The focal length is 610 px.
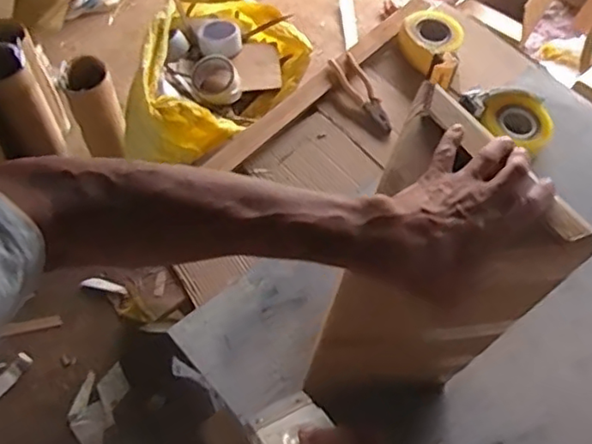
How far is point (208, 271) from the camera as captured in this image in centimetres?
97.4

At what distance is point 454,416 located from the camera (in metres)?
0.884

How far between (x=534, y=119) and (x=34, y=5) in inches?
61.42

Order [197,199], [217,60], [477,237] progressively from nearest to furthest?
[197,199] < [477,237] < [217,60]

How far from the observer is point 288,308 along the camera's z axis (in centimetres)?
94.5

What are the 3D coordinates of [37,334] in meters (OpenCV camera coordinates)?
(-0.707, 0.308, 1.661)

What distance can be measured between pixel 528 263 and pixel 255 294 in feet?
1.674

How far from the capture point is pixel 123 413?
1.533m

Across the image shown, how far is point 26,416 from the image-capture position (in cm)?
151.7

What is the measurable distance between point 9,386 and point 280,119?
3.344 ft

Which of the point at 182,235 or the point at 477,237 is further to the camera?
the point at 477,237

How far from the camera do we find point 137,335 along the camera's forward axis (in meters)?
1.689

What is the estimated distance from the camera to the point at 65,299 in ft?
5.576

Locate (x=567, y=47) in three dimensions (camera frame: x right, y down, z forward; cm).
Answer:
(108.9, -70.0, 243.6)

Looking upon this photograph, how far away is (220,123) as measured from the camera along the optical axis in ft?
3.745

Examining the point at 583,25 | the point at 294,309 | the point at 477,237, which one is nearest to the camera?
the point at 477,237

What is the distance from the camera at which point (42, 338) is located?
1.672 metres

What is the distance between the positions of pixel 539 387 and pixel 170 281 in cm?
58.4

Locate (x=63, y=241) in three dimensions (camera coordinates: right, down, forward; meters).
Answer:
(-0.145, 0.012, 0.379)

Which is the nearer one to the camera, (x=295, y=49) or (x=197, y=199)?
(x=197, y=199)

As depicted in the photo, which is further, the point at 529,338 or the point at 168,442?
the point at 168,442

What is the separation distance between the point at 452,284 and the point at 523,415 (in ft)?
1.727

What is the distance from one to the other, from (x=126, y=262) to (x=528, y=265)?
1.102ft
